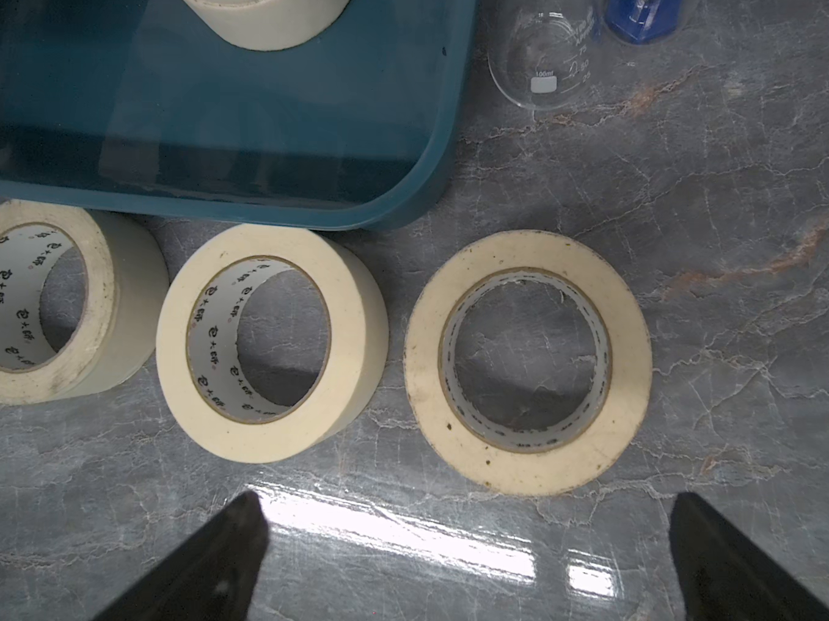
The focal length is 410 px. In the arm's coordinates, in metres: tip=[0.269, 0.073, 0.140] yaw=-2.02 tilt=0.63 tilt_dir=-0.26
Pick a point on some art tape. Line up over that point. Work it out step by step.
Art tape: at (173, 344)
Where the gripper would land: (494, 432)
Offset right in the image: about -0.170 m
Offset up in the image: about 0.037 m
Image right, in the arm's axes = (cos(yaw), sin(yaw)) = (cos(-2.02), sin(-2.02)) = (-0.434, -0.901)
Image up, in the arm's axes = (-sin(yaw), cos(yaw)) = (0.901, -0.434)
Move = offset right * image right + offset up * image up = -0.170 * (-0.434, -0.901) + 0.037 * (0.901, -0.434) = (0.107, 0.137) m
Target = tip + move = (0.269, 0.073) + (0.107, 0.137) = (0.376, 0.210) m
Distance to move = sqrt(0.107^2 + 0.137^2) = 0.174 m
Lined up already (within 0.02 m)? 0.174 >= 0.02, so no
